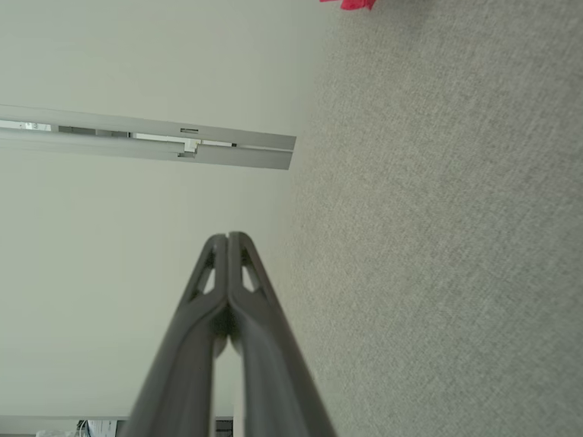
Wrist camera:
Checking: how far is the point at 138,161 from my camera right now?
~736 millimeters
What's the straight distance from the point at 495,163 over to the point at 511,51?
~48 millimeters
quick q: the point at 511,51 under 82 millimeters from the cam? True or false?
false
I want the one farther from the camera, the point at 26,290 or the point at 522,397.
the point at 26,290
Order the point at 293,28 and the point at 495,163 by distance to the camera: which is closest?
the point at 495,163
